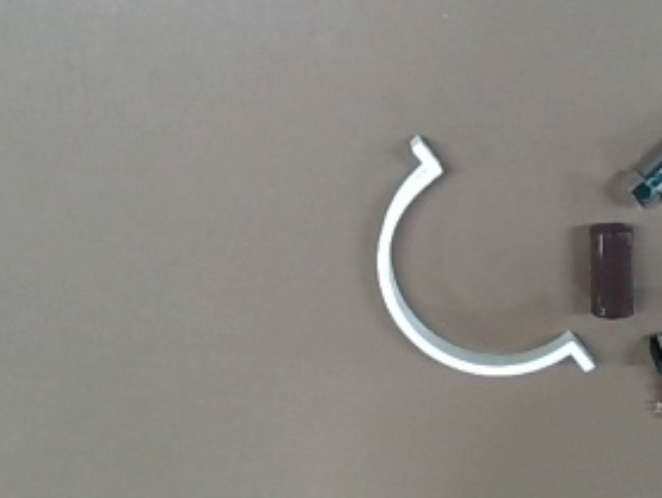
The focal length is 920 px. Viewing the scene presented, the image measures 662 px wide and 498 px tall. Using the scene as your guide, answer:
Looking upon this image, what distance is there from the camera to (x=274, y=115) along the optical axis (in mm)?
637

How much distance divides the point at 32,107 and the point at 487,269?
340 millimetres

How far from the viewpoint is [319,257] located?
65.8cm

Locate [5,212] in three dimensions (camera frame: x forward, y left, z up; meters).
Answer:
(0.682, 0.234, 0.027)

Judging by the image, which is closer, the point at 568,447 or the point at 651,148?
the point at 651,148

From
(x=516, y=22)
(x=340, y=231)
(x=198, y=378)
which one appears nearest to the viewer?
(x=516, y=22)

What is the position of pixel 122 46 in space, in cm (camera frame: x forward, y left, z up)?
(63.9, 14.2, 14.0)

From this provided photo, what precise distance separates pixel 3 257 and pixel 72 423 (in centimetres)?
13.6

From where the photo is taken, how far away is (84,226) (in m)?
0.677

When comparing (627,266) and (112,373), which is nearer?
(627,266)

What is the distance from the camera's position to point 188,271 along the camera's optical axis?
2.212 feet

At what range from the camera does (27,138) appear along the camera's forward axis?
0.666 metres

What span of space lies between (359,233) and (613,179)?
0.589 feet

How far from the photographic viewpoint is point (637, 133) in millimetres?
604

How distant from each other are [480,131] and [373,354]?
0.179 m

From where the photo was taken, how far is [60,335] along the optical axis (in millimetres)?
701

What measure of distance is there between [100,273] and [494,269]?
0.935 feet

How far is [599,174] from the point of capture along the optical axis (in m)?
0.615

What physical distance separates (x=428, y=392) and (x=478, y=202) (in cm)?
14.6

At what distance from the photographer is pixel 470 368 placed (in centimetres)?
64.7

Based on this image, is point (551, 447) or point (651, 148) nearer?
point (651, 148)

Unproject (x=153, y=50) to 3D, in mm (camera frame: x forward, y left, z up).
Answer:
(637, 121, 136)

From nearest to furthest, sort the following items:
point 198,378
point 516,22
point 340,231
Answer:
point 516,22 → point 340,231 → point 198,378
